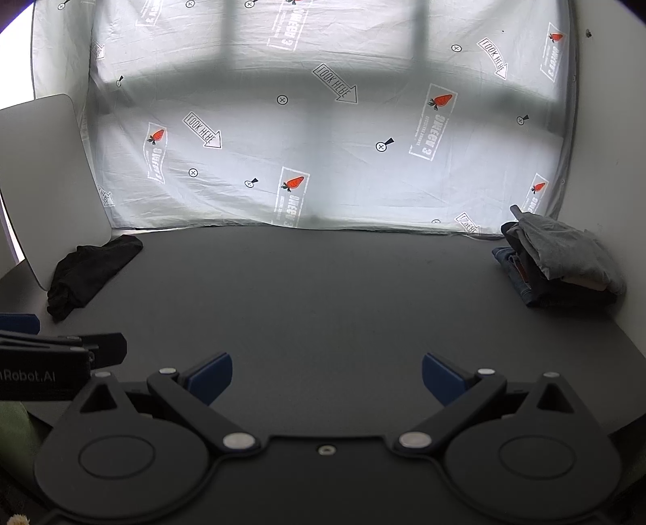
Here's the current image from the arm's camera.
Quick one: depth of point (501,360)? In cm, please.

47.5cm

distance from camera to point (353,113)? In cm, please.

70.4cm

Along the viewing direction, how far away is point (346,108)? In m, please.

0.698m

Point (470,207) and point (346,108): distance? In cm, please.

49.0cm

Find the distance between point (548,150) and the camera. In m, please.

0.735m

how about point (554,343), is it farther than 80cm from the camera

No

